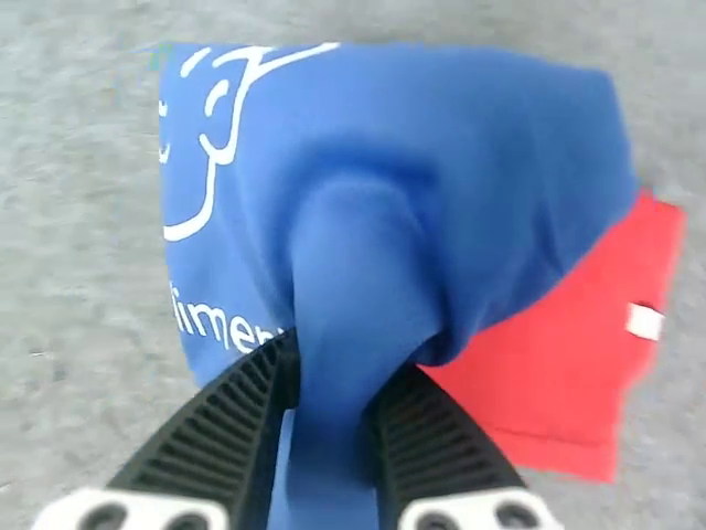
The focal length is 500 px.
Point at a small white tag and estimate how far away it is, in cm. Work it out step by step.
Location: (645, 320)
Edges: (640, 337), (647, 307)
Size in the image = √((647 − 640)² + (337 − 307)²) = 31 px
True size ≈ 1.6 cm
Depth = focal length × true size ÷ size in the image = 500 × 1.6 ÷ 31 = 25.8 cm
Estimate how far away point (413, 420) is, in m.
0.10
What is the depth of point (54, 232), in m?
0.30
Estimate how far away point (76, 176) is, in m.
0.30
